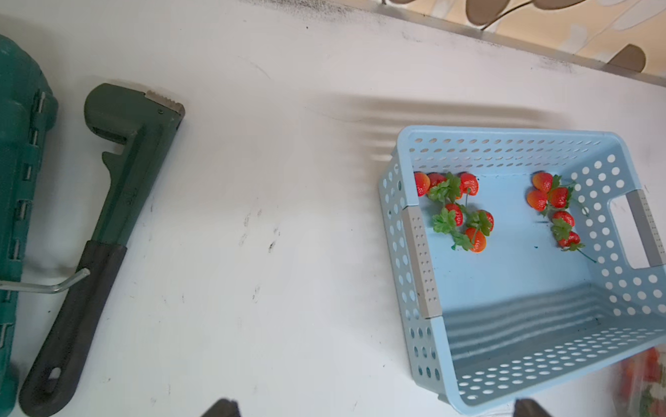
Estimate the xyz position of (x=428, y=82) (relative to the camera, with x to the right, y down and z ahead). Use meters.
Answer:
(0.121, -0.145, 0.410)

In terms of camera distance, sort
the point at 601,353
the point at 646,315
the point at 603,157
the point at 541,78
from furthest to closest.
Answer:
the point at 541,78 > the point at 603,157 > the point at 646,315 > the point at 601,353

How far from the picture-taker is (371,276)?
31.8 centimetres

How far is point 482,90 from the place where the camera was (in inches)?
17.01

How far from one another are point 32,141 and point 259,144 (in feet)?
0.50

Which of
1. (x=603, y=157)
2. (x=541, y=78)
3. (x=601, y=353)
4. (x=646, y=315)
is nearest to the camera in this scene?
(x=601, y=353)

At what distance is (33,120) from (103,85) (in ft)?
0.17

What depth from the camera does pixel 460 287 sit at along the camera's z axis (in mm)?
332

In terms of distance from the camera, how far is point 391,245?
321mm

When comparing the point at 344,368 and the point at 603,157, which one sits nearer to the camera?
the point at 344,368

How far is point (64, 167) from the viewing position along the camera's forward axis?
0.29 m

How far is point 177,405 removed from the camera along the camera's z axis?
0.835ft

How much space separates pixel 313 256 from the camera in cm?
31.0

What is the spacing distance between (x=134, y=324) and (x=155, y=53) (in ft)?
0.73

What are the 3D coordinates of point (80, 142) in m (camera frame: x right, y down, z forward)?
(-0.195, -0.047, 0.294)

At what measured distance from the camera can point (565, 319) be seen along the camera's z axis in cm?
35.0

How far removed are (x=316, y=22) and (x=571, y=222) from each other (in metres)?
0.37

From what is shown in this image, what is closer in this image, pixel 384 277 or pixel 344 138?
pixel 384 277

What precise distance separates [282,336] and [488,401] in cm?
16.6

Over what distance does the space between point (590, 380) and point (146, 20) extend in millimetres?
577

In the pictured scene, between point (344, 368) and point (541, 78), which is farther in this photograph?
point (541, 78)

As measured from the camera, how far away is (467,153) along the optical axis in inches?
12.94

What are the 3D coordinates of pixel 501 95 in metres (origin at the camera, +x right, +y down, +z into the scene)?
(0.232, -0.144, 0.439)
